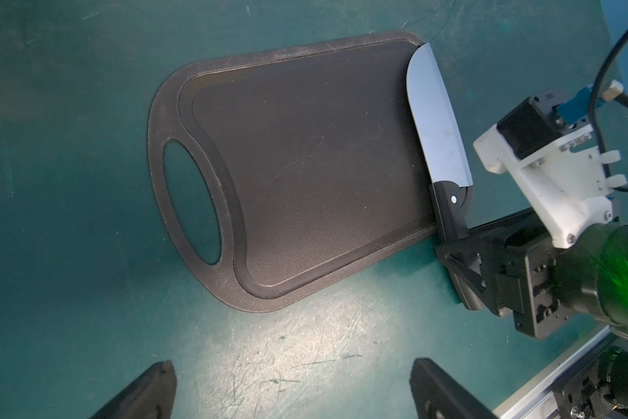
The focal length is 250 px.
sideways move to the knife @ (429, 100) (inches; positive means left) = -5.5
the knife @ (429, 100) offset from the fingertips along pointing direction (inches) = 8.6
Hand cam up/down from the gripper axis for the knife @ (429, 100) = up
